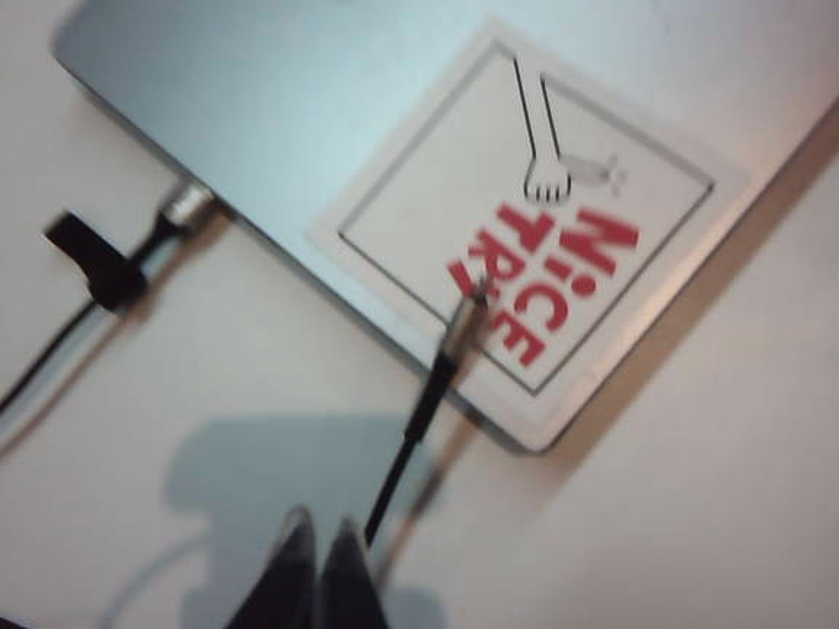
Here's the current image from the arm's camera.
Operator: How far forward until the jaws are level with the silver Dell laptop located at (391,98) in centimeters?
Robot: About 14.5 centimetres.
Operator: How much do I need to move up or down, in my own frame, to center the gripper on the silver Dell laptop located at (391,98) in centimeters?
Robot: 2.9 centimetres up.
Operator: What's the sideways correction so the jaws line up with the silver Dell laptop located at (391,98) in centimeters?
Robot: 1.0 centimetres to the right.
